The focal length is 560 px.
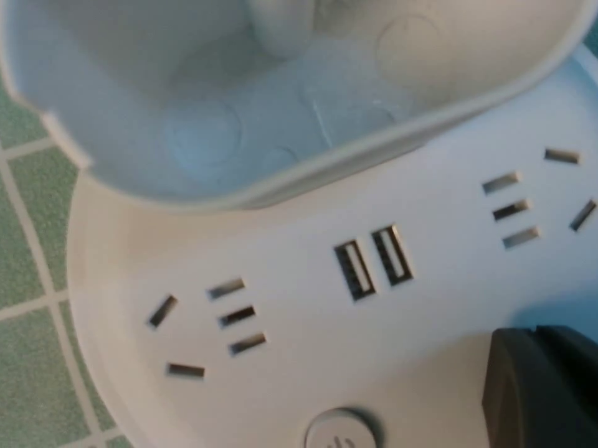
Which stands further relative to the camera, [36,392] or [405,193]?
[36,392]

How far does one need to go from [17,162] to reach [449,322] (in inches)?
4.48

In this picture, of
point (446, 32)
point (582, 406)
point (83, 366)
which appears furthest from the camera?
point (83, 366)

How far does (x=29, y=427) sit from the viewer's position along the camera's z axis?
0.156m

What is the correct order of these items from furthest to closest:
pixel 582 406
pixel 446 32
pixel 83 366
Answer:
pixel 83 366 → pixel 446 32 → pixel 582 406

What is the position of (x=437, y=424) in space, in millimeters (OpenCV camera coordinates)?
(30, 44, 122)

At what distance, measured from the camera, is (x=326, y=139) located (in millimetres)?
121

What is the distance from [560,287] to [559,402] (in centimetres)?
3.7

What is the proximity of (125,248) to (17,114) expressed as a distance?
54mm

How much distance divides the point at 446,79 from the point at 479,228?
32mm

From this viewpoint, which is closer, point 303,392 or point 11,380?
point 303,392

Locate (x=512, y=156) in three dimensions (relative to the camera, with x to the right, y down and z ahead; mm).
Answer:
(45, -14, 116)

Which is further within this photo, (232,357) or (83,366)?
(83,366)

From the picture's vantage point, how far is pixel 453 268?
0.118 m

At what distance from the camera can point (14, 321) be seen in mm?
152

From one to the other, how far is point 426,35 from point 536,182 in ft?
0.126

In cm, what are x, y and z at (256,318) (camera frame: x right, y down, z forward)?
(-0.9, 2.0, 12.0)

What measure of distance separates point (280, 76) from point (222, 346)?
59 mm

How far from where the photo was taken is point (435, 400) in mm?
122

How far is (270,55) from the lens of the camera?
0.119 m

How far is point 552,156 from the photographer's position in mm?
117

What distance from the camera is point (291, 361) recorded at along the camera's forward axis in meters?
0.120

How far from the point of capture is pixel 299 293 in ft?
0.391
